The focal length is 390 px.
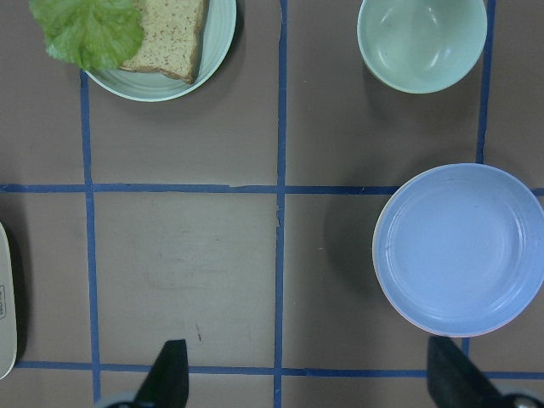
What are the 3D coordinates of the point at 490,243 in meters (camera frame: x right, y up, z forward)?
(0.266, -0.050, 0.487)

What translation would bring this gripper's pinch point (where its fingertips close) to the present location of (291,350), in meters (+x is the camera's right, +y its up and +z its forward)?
(0.009, -0.136, 0.357)

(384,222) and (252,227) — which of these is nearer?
(384,222)

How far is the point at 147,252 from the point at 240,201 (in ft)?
0.46

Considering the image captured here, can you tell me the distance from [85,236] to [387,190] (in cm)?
39.0

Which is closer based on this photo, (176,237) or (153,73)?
(153,73)

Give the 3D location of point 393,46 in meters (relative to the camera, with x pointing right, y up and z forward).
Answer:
(0.140, 0.186, 0.466)

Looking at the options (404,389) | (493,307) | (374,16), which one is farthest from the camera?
(404,389)

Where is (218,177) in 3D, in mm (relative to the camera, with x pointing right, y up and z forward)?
(-73, 33, 495)

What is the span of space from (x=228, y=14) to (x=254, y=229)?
0.26 m

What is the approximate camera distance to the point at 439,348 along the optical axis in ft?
0.45

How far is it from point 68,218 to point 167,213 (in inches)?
5.07

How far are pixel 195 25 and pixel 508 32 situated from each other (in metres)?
0.37

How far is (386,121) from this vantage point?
0.48 meters

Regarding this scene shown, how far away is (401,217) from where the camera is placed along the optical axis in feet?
1.58

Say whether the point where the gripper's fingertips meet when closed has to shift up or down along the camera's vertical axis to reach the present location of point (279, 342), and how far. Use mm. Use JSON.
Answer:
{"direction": "down", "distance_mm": 124}

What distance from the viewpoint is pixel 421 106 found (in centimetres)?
47.8

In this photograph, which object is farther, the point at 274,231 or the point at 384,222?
the point at 274,231

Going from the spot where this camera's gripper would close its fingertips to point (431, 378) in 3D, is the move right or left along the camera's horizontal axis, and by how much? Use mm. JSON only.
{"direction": "right", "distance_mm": 45}

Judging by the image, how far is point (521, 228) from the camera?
472mm

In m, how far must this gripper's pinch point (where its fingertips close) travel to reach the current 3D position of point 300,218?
0.34

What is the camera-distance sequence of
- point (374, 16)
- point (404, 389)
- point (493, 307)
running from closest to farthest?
point (374, 16)
point (493, 307)
point (404, 389)

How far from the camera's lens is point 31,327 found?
0.53 metres

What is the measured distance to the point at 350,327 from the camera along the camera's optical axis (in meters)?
0.51

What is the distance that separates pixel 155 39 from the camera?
456 millimetres

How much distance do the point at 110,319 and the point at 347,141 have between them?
38.4cm

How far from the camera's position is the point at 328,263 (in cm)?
50.3
